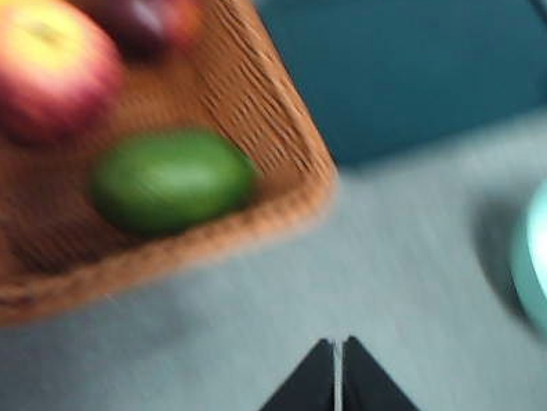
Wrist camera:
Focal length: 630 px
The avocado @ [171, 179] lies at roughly 32.6 cm from the camera.
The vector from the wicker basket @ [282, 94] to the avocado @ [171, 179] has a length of 8.4 cm.
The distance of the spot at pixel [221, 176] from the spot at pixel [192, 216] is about 2.6 cm.
